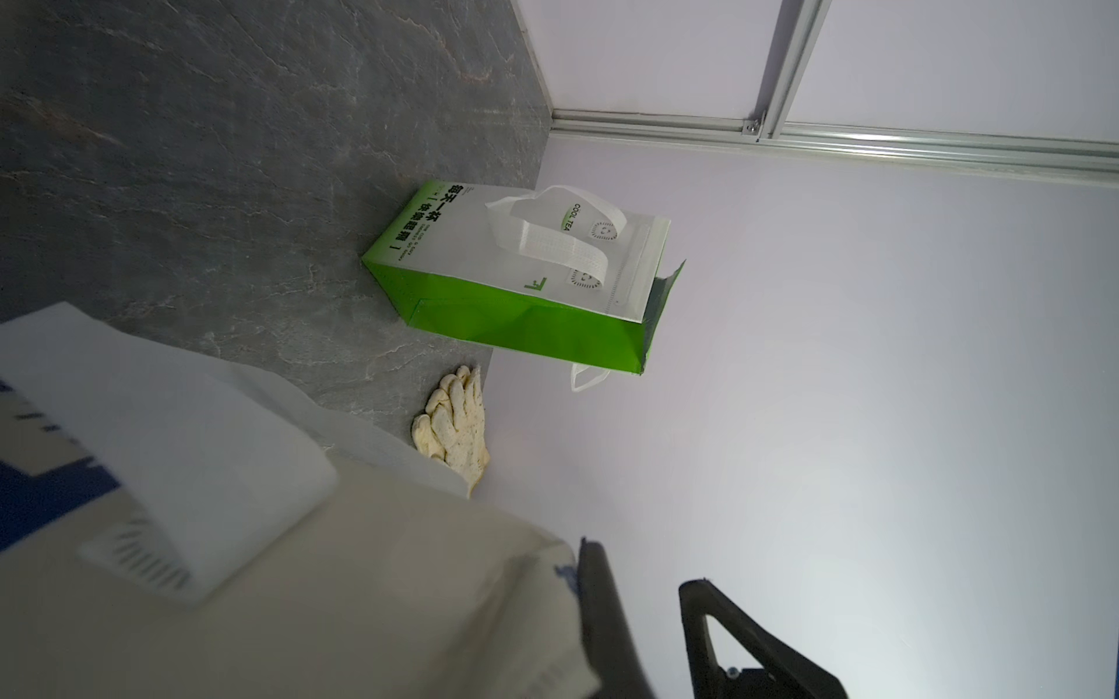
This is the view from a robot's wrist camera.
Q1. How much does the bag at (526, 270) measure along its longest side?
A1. The actual length of the bag at (526, 270) is close to 278 millimetres.

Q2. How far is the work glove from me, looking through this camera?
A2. The work glove is at a depth of 560 millimetres.

